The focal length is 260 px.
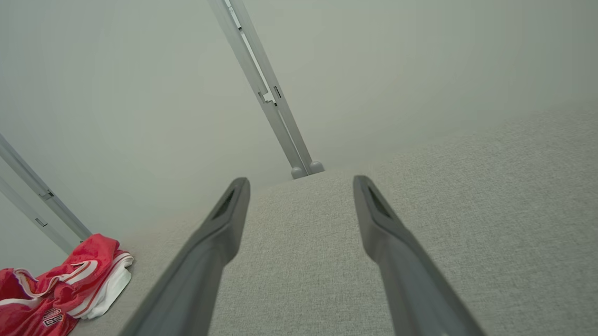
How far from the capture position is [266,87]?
73.4 centimetres

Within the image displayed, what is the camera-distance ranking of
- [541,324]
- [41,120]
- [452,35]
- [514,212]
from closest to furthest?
[541,324] → [514,212] → [452,35] → [41,120]

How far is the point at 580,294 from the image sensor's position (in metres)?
0.18

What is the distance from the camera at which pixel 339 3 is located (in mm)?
612

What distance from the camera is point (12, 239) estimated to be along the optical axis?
2.382ft

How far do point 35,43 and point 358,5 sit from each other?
96.0 cm

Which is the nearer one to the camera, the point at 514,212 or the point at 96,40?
the point at 514,212

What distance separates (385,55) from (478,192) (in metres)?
0.48

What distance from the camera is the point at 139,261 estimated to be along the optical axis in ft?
1.52

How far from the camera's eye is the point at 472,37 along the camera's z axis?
0.61 metres

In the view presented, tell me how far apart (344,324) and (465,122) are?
68.9cm

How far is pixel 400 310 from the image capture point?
66 mm

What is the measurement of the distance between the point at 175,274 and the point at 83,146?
1.12 meters

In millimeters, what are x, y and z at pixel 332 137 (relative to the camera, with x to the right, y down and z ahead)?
(102, -92, 784)

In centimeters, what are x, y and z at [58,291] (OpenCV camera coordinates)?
(-35.4, 18.3, 36.0)

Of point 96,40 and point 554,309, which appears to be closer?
point 554,309

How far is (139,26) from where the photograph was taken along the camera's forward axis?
68.6 cm
